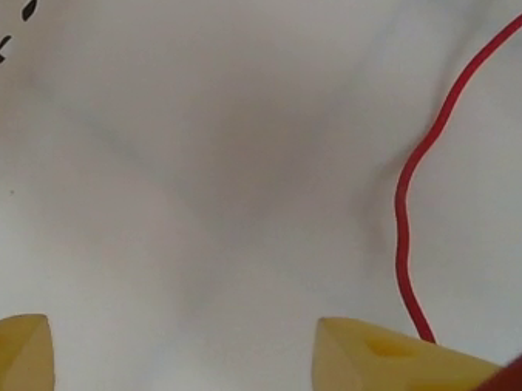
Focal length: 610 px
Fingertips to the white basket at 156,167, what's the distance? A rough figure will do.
I'd put it at 9 cm.

